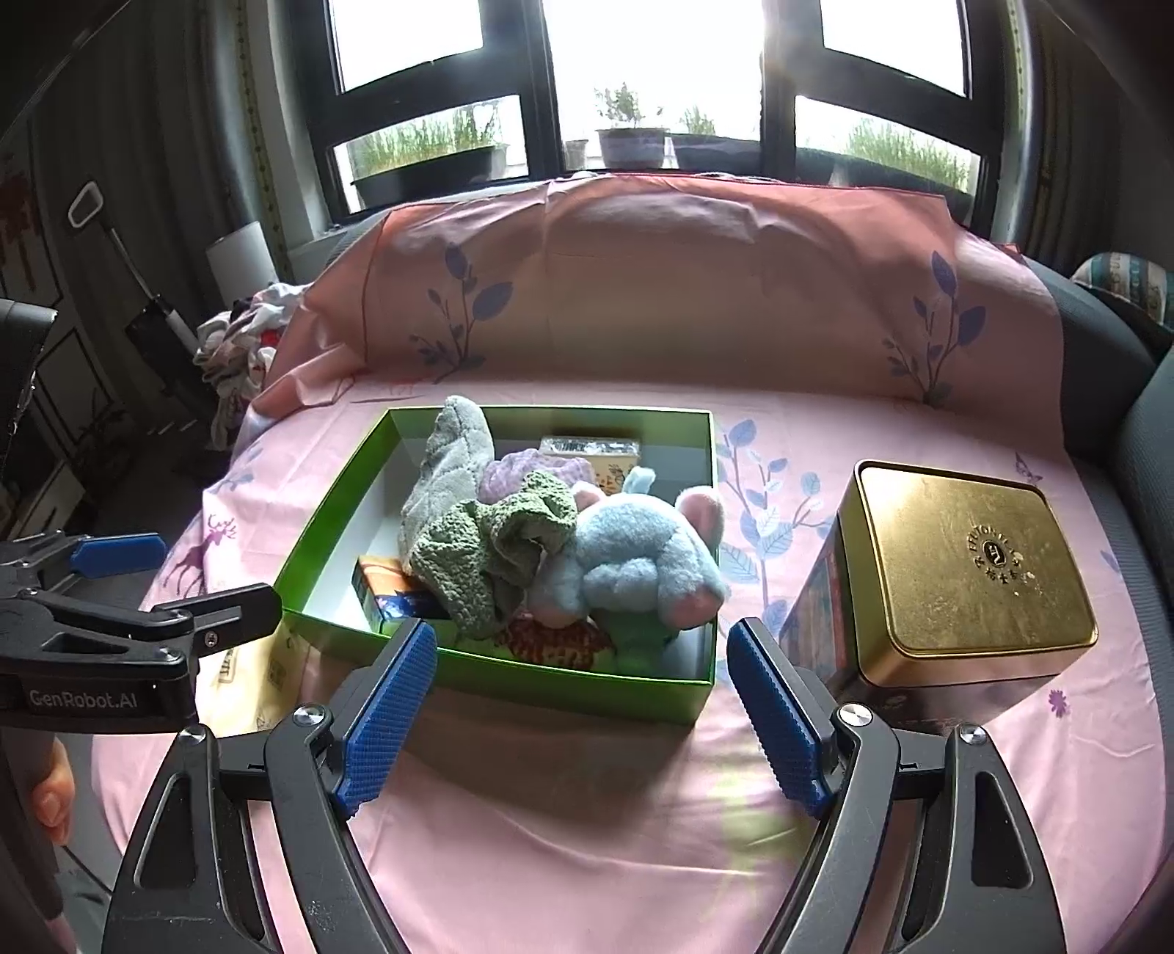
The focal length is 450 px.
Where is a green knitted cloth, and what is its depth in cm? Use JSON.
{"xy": [478, 555], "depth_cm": 22.7}
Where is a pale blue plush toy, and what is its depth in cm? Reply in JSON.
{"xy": [637, 555], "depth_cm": 21.0}
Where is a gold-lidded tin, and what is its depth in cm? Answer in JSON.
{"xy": [943, 597], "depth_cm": 12.1}
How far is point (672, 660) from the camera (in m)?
0.237
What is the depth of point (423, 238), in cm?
50.0
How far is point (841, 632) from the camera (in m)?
0.158
